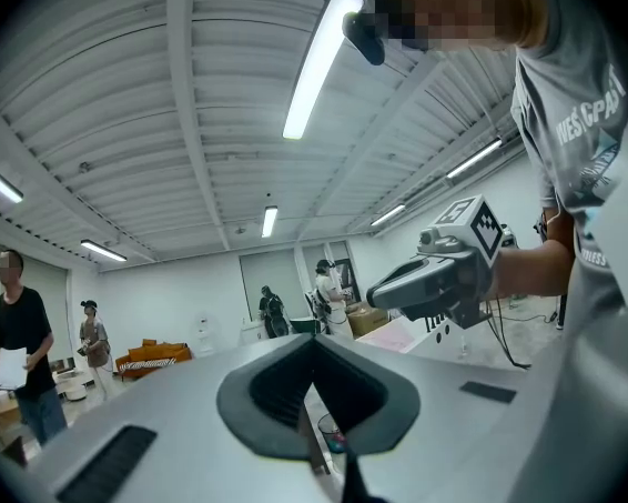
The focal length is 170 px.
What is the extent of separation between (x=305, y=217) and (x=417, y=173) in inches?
99.93

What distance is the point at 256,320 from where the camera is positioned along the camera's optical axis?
381.9cm

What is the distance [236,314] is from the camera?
3797 millimetres

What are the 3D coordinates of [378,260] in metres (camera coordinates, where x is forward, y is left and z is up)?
(5.745, -2.314, -0.309)

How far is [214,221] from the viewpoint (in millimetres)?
2556

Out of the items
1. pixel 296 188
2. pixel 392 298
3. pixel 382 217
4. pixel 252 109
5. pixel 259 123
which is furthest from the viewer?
pixel 382 217

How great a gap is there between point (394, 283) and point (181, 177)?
2.487 m

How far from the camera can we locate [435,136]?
1979 mm

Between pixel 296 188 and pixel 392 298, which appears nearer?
pixel 392 298

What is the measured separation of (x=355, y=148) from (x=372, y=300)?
8.002 feet

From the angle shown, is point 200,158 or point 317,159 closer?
point 200,158

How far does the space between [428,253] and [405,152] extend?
118.06 inches

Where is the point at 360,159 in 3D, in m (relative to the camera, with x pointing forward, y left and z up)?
(2.090, -0.626, 1.259)

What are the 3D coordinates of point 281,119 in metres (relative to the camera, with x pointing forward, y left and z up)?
(1.434, 0.326, 1.340)

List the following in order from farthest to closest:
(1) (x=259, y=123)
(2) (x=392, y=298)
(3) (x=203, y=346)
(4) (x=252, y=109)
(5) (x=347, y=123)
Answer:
1. (3) (x=203, y=346)
2. (5) (x=347, y=123)
3. (1) (x=259, y=123)
4. (4) (x=252, y=109)
5. (2) (x=392, y=298)

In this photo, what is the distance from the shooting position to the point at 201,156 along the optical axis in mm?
1380

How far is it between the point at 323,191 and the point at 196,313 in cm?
404.8

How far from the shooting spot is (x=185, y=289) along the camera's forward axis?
139.09 inches

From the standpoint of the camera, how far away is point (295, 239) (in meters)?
4.821

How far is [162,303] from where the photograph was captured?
3210mm

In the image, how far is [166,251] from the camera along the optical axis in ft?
11.119

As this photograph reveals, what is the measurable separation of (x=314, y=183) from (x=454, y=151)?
2.562 m

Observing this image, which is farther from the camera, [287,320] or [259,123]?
[287,320]
